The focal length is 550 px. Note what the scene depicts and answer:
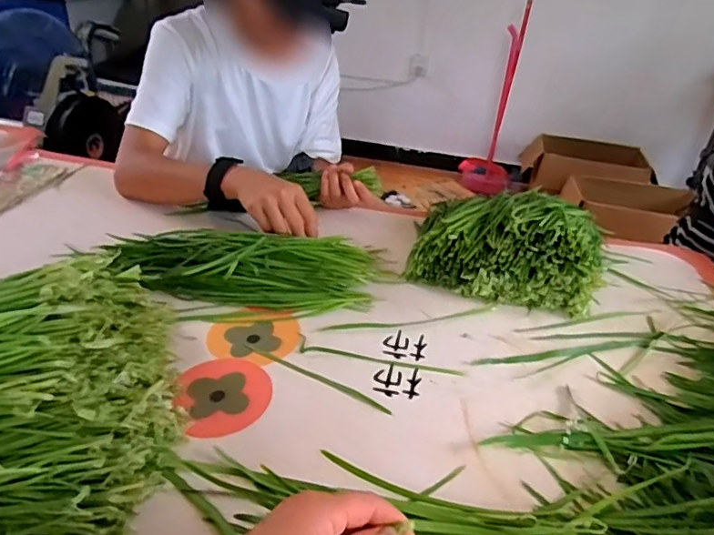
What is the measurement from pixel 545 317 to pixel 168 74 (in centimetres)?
66.9

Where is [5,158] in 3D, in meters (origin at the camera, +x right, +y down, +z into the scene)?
(-0.565, -0.176, 0.918)

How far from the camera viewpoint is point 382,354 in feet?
1.889

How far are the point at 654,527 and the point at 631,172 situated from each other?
7.080 ft

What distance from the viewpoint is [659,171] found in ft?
8.035

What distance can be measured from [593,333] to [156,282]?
509mm

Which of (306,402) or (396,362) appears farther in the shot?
(396,362)

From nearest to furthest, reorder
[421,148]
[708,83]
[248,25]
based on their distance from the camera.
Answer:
[248,25], [708,83], [421,148]

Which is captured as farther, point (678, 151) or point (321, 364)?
point (678, 151)

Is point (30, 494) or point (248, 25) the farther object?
point (248, 25)

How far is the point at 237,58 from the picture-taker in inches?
37.14

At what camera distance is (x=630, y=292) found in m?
0.689

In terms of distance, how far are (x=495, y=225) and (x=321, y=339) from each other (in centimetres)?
28.6

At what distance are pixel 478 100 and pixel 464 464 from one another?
2.520m

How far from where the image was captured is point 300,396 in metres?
0.518

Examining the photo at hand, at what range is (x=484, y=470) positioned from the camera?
45.5cm

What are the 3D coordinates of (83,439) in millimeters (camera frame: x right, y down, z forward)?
(-189, 120, 391)

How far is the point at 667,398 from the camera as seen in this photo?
534 mm

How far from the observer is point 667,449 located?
44.5 cm

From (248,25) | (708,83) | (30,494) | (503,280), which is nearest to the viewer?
(30,494)

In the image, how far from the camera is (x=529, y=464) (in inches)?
18.08

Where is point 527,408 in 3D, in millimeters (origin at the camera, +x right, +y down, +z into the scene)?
(163, 134, 516)

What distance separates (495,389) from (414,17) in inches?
94.13
